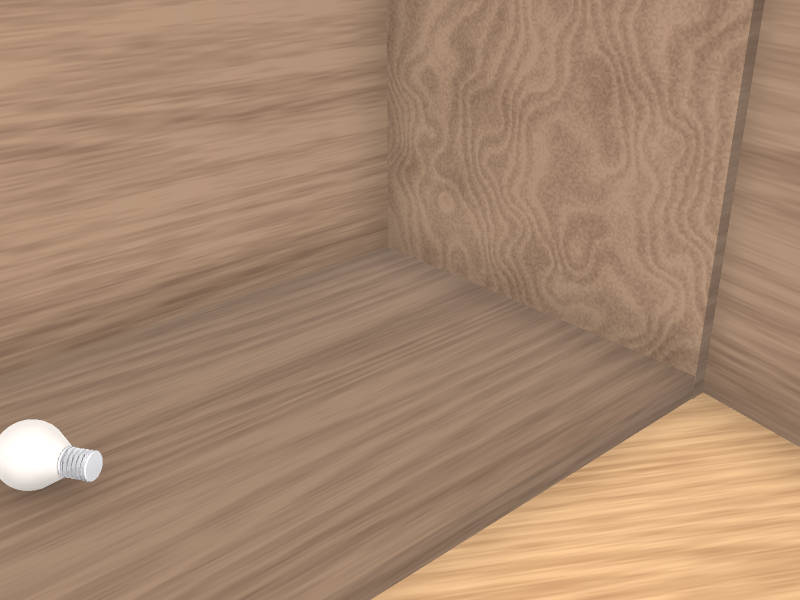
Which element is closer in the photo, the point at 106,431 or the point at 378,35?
the point at 106,431

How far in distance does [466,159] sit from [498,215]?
0.042m

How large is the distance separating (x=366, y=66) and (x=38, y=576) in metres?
0.382

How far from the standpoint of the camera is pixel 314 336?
54.8 cm

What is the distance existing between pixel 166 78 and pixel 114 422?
194 millimetres

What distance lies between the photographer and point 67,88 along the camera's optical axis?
482 millimetres

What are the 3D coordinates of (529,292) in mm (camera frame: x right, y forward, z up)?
(82, 582, 5)

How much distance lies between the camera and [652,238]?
501 millimetres

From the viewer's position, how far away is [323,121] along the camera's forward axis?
601mm

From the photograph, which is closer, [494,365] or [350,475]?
[350,475]

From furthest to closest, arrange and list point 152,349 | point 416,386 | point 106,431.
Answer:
1. point 152,349
2. point 416,386
3. point 106,431

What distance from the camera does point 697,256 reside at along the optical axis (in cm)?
48.3

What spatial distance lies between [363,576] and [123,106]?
293mm

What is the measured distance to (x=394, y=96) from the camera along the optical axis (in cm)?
62.6

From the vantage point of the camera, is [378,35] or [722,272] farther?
[378,35]

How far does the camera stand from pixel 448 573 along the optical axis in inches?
15.14

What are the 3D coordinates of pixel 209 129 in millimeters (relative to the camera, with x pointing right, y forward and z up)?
(-113, 546, 101)

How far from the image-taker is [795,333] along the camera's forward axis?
0.451m

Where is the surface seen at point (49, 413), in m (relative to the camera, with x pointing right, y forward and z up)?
(-0.179, 0.471, -0.058)

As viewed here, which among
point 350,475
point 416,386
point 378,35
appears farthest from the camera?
point 378,35

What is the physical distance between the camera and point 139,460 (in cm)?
43.3

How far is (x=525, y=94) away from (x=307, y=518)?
282 mm
